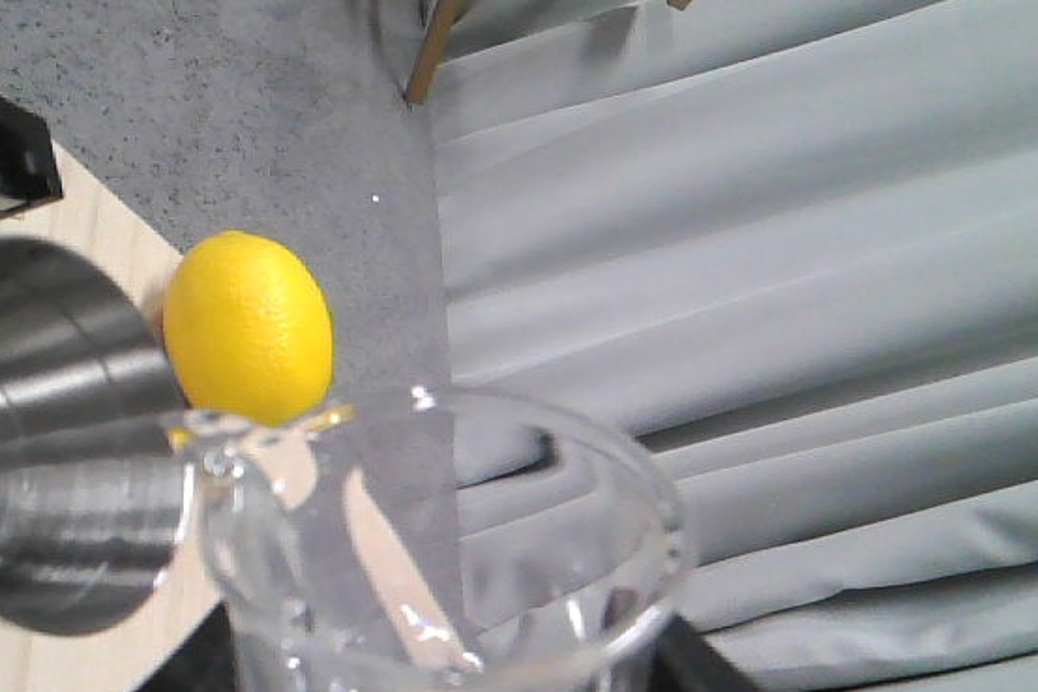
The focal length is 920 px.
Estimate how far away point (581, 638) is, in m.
0.115
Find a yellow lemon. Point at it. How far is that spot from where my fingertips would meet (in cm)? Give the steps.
Where the fingertips would meet: pixel (450, 660), depth ≈ 11.7 cm
Yellow lemon: pixel (248, 338), depth ≈ 33.8 cm
Forward = object depth − fingertip depth = 33.8 − 11.7 = 22.1 cm
Right of the fingertips ≈ -7.3 cm
Down from the fingertips ≈ -5.8 cm
Total distance = √(forward² + right² + down²) = √(22.1² + (-7.3)² + (-5.8)²) = 24.0 cm
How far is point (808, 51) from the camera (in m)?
0.758
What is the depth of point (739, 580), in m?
0.594
